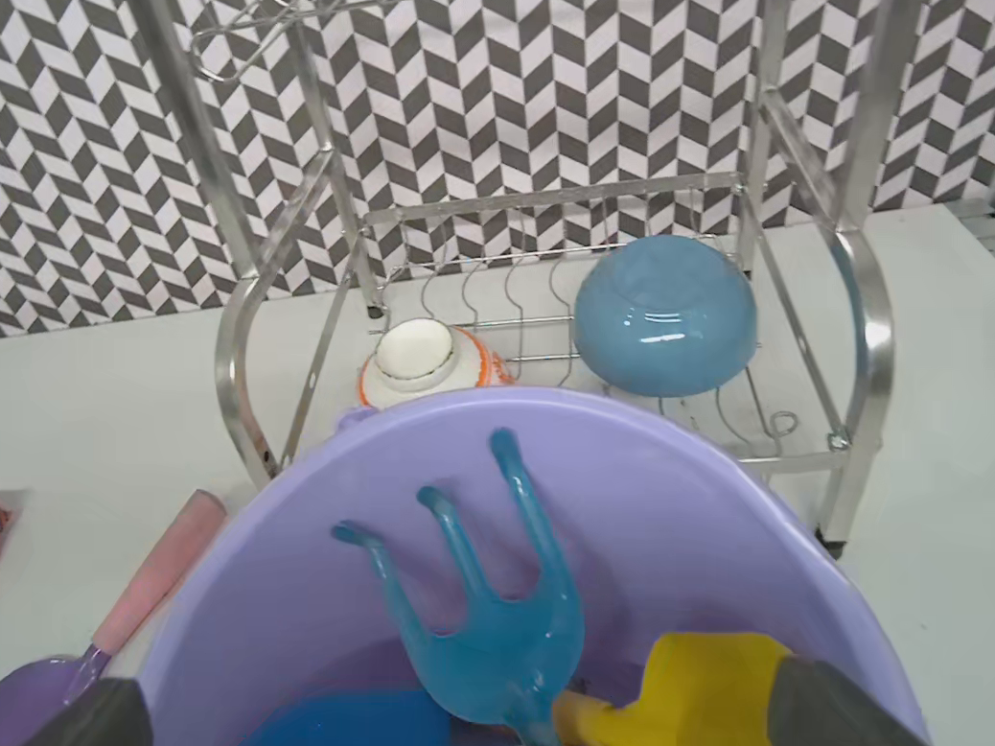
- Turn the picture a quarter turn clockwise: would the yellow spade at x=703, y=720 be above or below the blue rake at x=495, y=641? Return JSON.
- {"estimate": "below"}
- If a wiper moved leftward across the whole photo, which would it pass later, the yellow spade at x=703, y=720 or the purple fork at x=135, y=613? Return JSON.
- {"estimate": "the purple fork"}
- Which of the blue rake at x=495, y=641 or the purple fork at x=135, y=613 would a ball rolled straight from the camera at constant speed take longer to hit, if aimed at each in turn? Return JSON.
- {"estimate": "the purple fork"}
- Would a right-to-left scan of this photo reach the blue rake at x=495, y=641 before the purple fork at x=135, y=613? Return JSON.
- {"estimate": "yes"}
